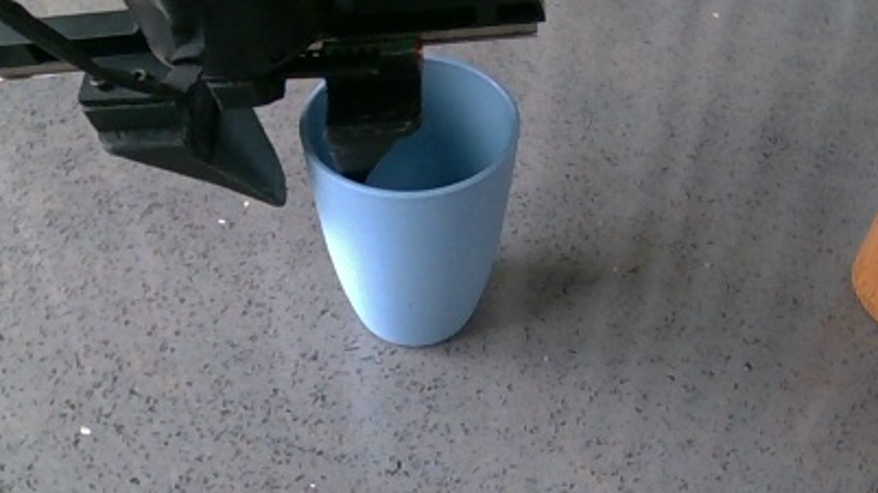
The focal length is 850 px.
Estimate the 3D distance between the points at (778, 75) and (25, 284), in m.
0.44
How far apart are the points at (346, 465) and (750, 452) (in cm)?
16.4
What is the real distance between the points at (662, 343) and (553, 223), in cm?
8.7
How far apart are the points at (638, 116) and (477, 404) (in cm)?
22.2
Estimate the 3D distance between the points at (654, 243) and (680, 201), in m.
0.03
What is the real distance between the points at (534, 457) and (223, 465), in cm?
12.4
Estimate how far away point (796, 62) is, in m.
0.53
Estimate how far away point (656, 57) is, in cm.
52.5
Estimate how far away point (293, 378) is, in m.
0.37
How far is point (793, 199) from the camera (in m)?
0.45
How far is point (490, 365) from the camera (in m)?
0.37
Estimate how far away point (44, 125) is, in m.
0.47
